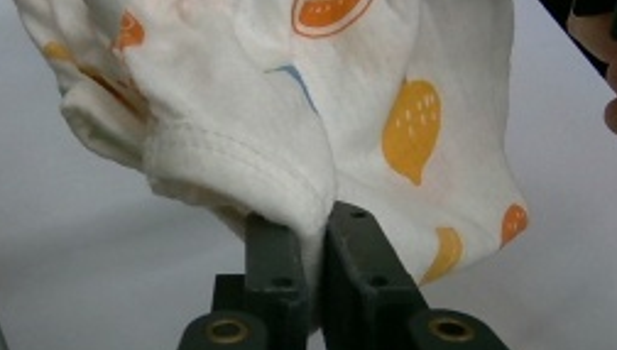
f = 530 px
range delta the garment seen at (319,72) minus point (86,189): -4.6 inches
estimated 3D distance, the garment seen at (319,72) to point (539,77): 18.3 inches
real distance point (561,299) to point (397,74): 11.6 inches
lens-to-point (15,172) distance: 9.5 inches
